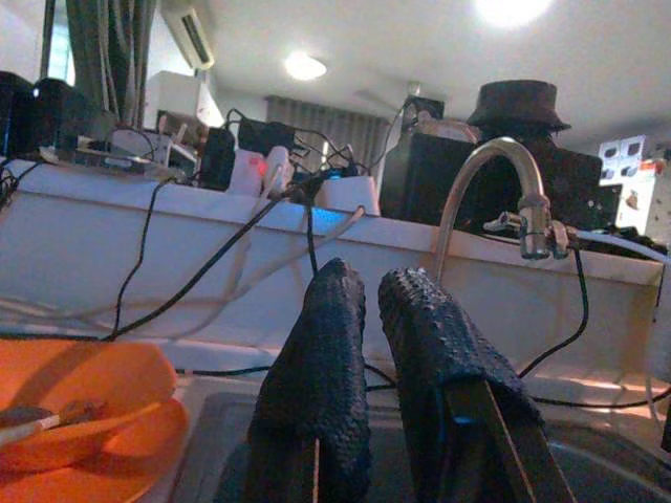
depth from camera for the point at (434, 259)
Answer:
Roughly 21.9 inches.
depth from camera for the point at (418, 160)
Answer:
Roughly 22.6 inches.
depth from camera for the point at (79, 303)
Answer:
Roughly 19.9 inches.
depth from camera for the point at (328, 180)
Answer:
Roughly 19.9 inches.
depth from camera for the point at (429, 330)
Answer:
Roughly 2.8 inches.
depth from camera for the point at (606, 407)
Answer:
Roughly 24.9 inches.
